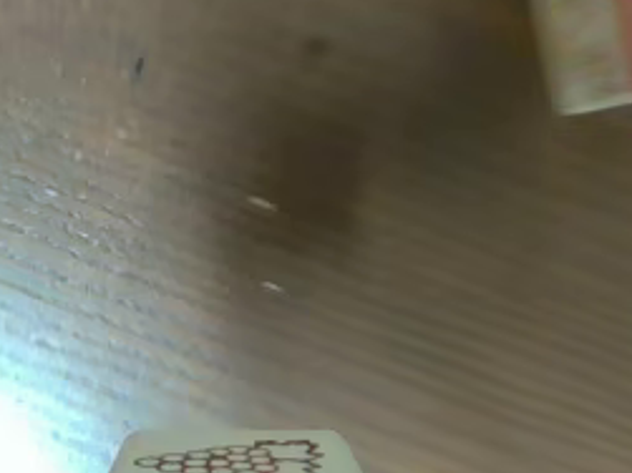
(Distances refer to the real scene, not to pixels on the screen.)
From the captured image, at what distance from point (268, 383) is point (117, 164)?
57 mm

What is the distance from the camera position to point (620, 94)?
6.38 inches

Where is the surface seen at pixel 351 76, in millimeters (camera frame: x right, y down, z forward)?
(7, -34, 177)

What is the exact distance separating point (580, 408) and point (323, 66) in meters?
0.095

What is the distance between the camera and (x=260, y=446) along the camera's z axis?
101 mm

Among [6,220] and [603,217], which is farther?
[603,217]

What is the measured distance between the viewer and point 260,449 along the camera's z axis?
0.325 ft

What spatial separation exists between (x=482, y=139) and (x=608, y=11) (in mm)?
36

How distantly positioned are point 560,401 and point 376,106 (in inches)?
3.05

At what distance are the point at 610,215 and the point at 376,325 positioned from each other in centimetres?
5.7

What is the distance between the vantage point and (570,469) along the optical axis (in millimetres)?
189

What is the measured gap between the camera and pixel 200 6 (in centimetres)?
17.1

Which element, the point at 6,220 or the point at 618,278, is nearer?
the point at 6,220

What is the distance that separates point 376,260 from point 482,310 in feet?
0.086

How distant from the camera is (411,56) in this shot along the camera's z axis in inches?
7.05

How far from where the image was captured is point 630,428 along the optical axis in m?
0.192

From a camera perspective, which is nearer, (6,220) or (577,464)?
(6,220)

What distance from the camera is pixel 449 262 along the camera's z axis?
7.20 inches

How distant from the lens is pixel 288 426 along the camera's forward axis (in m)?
0.178

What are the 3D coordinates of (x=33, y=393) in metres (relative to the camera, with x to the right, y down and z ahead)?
(-0.060, 0.034, 0.168)

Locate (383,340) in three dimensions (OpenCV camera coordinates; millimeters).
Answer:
(14, 23, 181)
